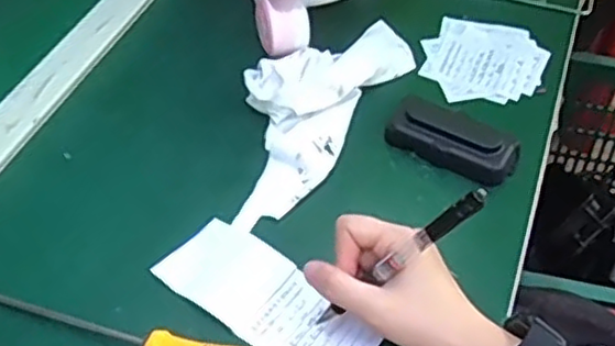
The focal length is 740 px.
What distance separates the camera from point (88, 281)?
1.742 feet

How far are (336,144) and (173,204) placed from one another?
0.14 metres

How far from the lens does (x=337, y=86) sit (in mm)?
631

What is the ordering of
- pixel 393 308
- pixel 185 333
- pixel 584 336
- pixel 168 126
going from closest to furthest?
1. pixel 393 308
2. pixel 185 333
3. pixel 168 126
4. pixel 584 336

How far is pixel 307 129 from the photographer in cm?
60.4

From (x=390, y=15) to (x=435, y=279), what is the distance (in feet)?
1.10

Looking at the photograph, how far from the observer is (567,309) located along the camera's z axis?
2.465 feet

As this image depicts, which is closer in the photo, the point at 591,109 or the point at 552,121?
the point at 552,121

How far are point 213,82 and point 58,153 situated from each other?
140 millimetres

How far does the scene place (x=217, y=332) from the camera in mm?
496

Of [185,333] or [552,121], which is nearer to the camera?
[185,333]

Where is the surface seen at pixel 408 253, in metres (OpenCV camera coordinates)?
(0.063, 0.050, 0.450)

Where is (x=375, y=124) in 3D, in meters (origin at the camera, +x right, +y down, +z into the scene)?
(0.057, -0.040, 0.607)

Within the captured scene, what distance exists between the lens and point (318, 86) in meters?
0.63

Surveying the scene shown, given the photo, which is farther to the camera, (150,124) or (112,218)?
(150,124)

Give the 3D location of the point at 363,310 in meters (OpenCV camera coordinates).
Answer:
(0.035, 0.084, 0.448)

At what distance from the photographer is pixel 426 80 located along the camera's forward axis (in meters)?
0.66

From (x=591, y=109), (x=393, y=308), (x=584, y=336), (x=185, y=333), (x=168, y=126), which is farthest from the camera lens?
(x=591, y=109)

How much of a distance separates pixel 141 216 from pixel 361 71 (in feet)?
0.73

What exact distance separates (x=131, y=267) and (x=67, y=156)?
12.5cm

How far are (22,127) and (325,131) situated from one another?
0.791 ft

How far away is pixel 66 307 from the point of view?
0.52 m

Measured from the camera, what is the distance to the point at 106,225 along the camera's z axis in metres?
0.56
